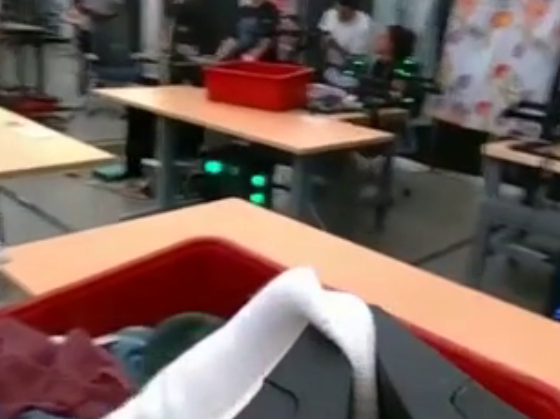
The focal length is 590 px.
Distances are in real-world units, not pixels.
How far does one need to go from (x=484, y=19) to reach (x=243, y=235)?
426.4 centimetres

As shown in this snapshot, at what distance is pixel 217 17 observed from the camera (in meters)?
4.445

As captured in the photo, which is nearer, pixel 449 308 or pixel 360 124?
pixel 449 308

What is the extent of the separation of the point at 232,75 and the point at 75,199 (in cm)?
142.9

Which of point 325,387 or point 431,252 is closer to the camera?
point 325,387

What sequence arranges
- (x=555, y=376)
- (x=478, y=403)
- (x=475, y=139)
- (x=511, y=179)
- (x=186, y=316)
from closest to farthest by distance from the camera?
(x=478, y=403), (x=186, y=316), (x=555, y=376), (x=511, y=179), (x=475, y=139)

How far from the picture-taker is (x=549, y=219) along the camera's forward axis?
2.911 m

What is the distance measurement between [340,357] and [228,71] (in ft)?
11.823

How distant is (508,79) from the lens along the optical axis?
4.931m

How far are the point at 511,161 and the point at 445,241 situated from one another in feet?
3.570

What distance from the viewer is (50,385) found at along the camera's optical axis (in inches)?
24.73

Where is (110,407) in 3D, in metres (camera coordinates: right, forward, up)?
(-0.185, 0.639, -0.217)

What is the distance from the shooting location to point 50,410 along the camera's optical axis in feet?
1.975

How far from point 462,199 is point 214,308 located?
13.965 feet

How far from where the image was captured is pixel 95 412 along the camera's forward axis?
0.625 m

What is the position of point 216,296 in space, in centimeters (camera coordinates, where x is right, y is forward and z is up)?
(-9.3, 86.8, -12.8)

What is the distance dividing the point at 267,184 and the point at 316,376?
11.499ft

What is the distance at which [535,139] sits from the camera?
3156 millimetres

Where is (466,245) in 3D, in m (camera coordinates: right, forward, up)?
(1.221, 3.832, -0.235)

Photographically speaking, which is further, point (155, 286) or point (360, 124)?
point (360, 124)

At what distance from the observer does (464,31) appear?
5.093m

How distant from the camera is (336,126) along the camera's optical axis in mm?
3199

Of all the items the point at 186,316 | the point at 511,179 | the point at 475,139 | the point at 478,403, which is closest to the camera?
the point at 478,403
